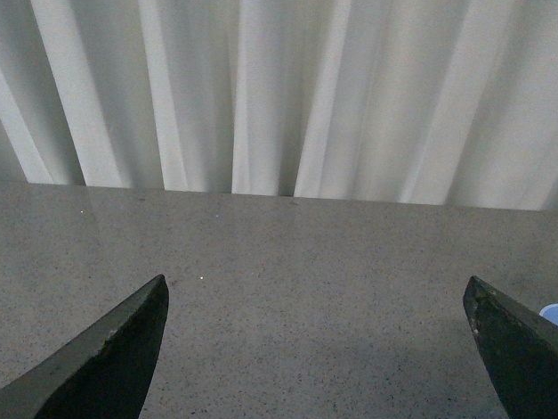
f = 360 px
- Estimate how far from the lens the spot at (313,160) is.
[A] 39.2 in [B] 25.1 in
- B
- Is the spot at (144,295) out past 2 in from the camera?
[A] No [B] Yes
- B
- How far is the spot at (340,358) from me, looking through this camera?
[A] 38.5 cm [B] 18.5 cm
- A
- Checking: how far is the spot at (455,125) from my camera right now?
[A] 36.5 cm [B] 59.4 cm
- B
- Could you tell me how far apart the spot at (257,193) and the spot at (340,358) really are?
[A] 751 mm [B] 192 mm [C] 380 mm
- C
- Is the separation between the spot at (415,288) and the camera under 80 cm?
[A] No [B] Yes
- B
